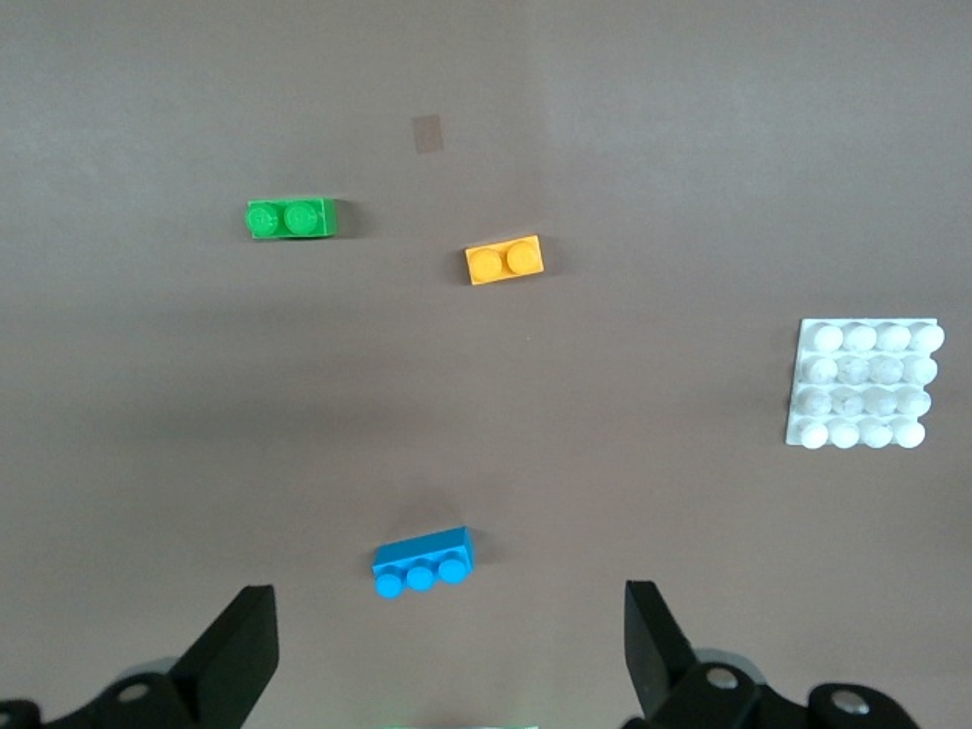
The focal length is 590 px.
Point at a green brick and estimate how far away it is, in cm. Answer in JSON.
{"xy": [301, 216], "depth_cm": 47.1}
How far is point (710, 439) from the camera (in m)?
0.58
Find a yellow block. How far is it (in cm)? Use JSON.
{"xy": [511, 258], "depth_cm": 48.7}
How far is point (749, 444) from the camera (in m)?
0.58
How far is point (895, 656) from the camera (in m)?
0.65
